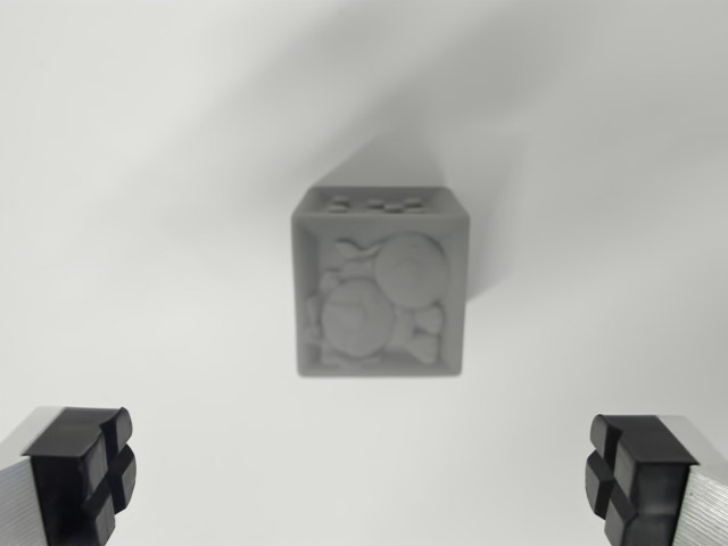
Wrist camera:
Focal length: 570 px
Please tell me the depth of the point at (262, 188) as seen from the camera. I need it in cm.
22.2

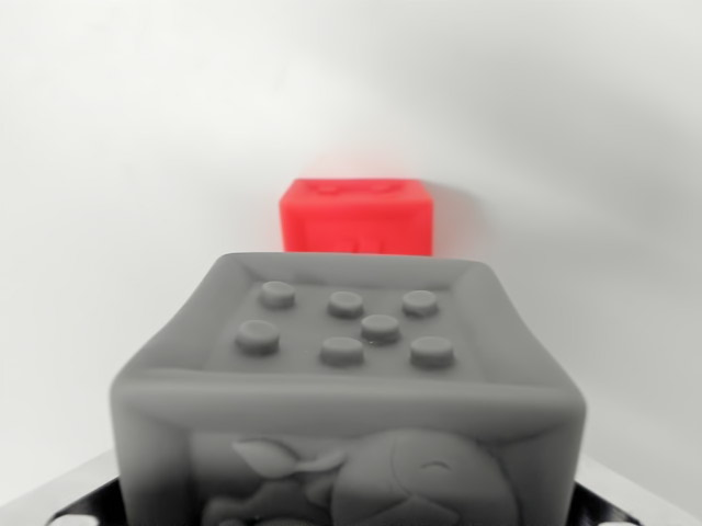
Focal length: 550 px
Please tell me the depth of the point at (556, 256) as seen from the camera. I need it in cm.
25.3

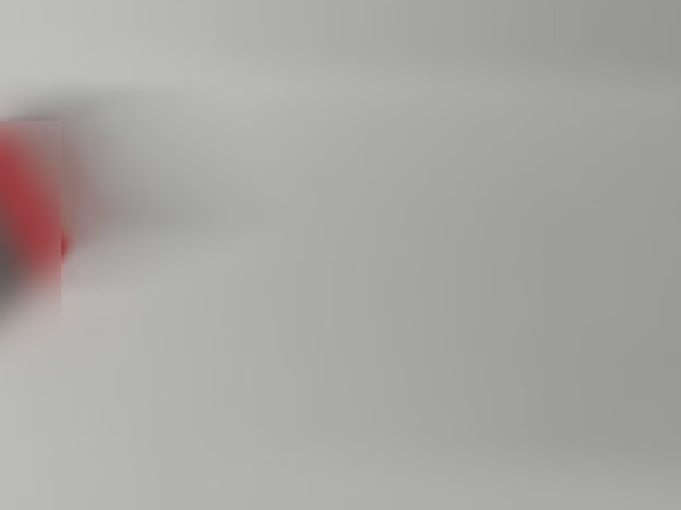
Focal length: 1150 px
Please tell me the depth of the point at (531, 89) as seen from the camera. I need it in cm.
41.9

